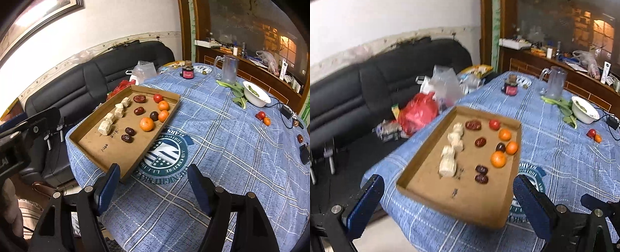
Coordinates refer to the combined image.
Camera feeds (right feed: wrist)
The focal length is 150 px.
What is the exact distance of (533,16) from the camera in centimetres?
105.5

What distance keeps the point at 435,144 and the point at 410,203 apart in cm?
16.5

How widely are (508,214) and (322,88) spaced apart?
1.203 metres

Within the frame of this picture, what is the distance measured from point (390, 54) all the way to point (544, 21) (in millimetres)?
1348

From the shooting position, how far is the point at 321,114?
696 millimetres

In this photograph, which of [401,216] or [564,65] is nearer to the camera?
[401,216]

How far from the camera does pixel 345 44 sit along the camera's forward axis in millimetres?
792

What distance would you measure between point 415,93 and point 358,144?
56.2 centimetres

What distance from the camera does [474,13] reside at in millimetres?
1457

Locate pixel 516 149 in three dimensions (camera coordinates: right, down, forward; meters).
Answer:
(0.125, 0.055, 0.354)

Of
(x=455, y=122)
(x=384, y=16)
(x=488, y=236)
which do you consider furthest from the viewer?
(x=384, y=16)

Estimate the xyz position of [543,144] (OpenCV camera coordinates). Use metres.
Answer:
(0.229, 0.051, 0.399)

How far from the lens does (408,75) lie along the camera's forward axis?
107.4 cm

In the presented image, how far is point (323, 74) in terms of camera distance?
0.750 meters

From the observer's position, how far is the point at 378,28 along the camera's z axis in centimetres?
93.4

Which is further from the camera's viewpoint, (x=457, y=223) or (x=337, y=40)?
(x=337, y=40)

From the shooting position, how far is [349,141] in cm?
84.7

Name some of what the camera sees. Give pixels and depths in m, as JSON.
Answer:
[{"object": "shallow cardboard tray", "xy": [424, 187], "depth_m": 0.282}]
